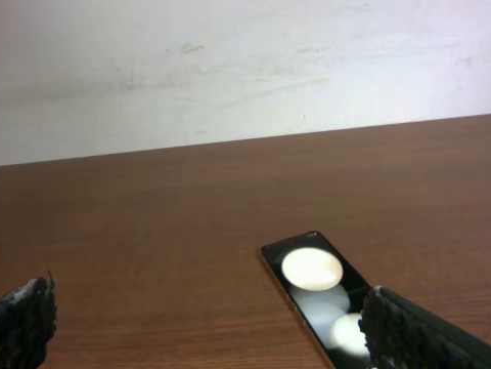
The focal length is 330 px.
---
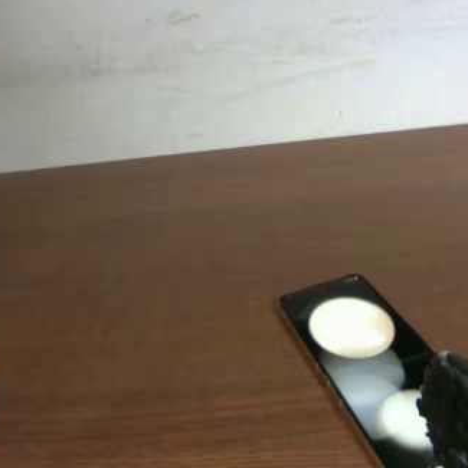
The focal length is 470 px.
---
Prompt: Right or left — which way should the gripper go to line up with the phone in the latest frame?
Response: right

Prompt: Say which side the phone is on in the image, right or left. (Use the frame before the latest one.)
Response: right

